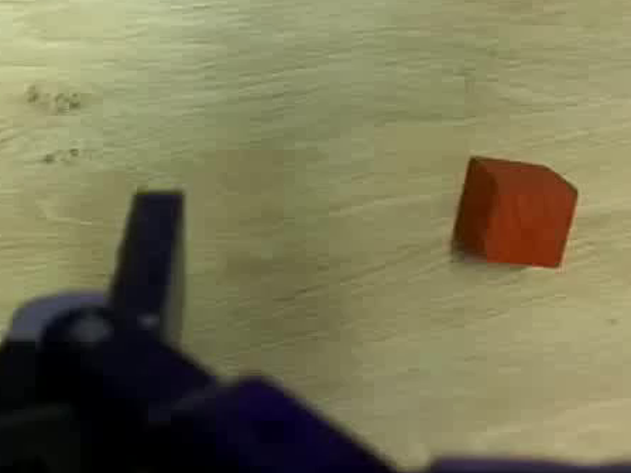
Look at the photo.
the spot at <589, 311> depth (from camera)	542 millimeters
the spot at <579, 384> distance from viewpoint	555 millimeters
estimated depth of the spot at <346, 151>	488 millimeters
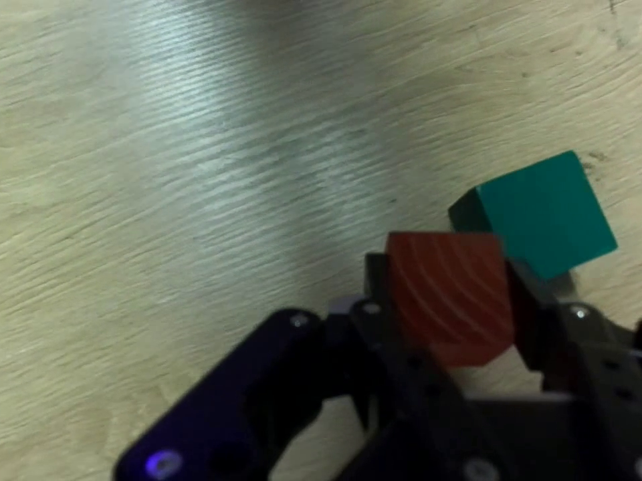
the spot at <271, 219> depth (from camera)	269 millimeters
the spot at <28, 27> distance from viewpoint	284 millimeters
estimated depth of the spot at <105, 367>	255 millimeters
